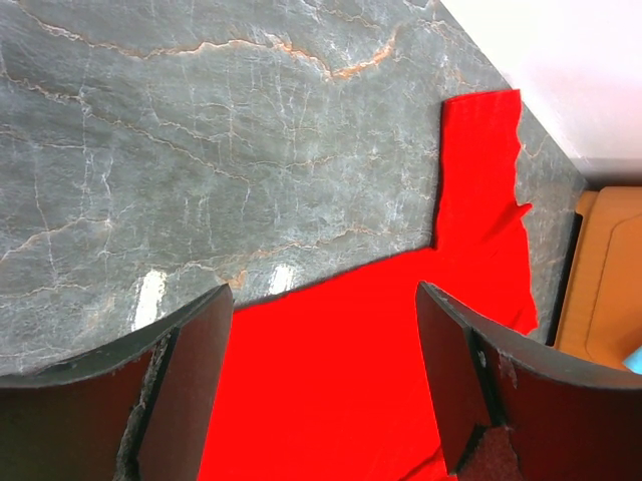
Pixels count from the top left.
> What distance lies between the red cloth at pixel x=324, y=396 and the tips of the gripper, in inches?
around 7.9 inches
